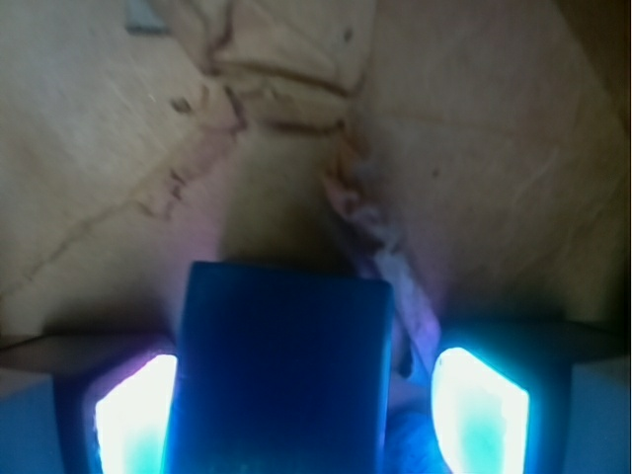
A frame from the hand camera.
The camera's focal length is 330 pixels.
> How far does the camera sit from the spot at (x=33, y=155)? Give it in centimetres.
6.6 centimetres, roughly.
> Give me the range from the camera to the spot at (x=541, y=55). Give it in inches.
The spot at (x=541, y=55) sits about 2.5 inches away.
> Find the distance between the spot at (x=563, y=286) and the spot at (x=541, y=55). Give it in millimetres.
Roughly 56 millimetres in a straight line.
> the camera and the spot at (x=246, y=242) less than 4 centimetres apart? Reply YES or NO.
NO
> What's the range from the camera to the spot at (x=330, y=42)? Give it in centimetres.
It's 6.1 centimetres away.
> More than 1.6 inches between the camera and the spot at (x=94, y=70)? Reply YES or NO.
YES
